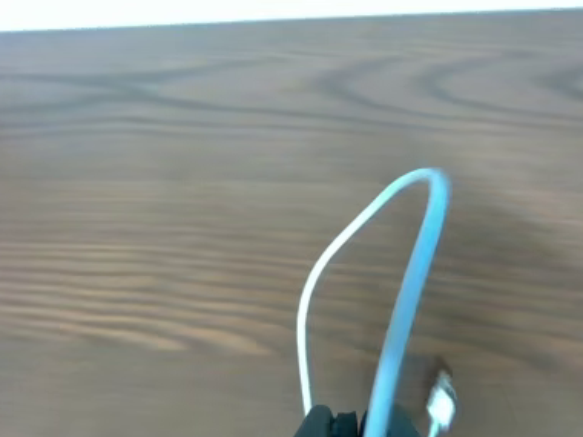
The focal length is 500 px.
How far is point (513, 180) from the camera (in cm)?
37.3
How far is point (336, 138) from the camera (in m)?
0.412
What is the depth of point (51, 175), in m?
0.427
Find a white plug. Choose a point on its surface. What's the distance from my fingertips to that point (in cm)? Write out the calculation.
Where the fingertips would meet: pixel (353, 434), depth ~ 9.5 cm
White plug: pixel (441, 405), depth ~ 29.8 cm
Forward = object depth - fingertip depth = 29.8 - 9.5 = 20.3 cm
Right of the fingertips ~ 5.0 cm
Down from the fingertips ~ 5.4 cm
Total distance = sqrt(forward**2 + right**2 + down**2) = sqrt(20.3**2 + 5.0**2 + 5.4**2) = 21.6 cm
